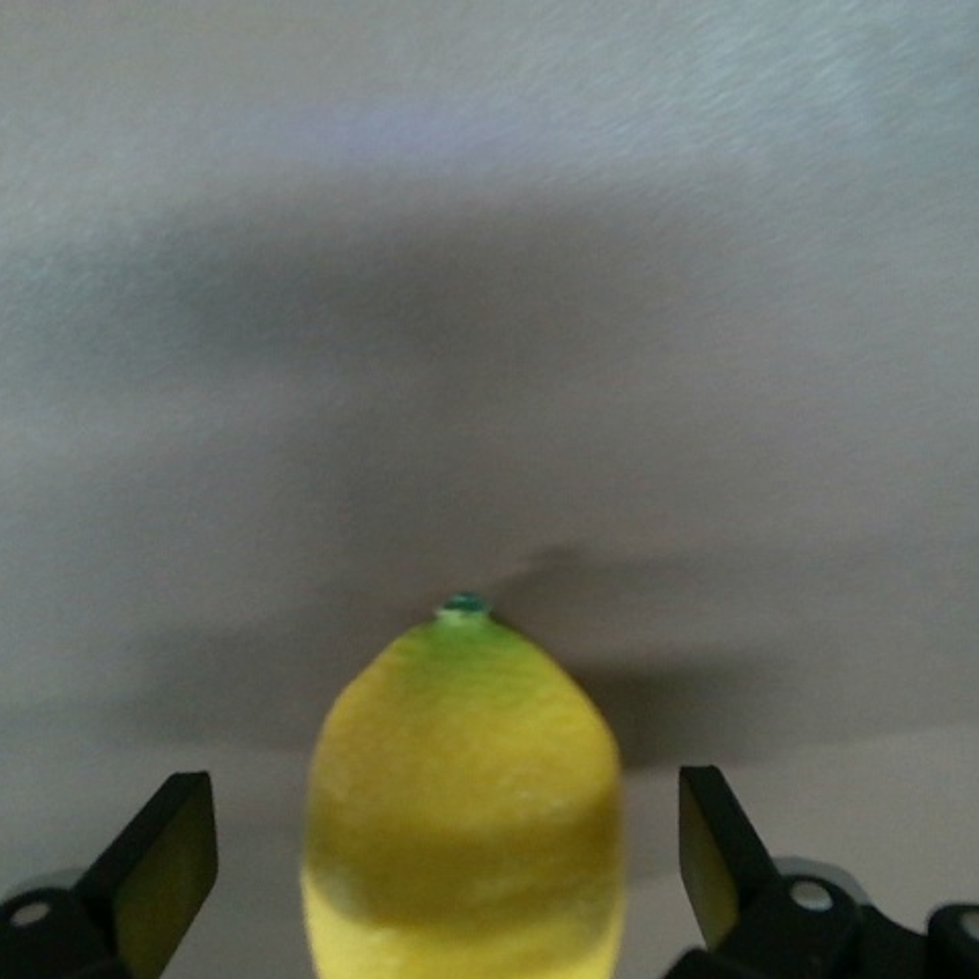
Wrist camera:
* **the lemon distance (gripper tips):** 35 mm.
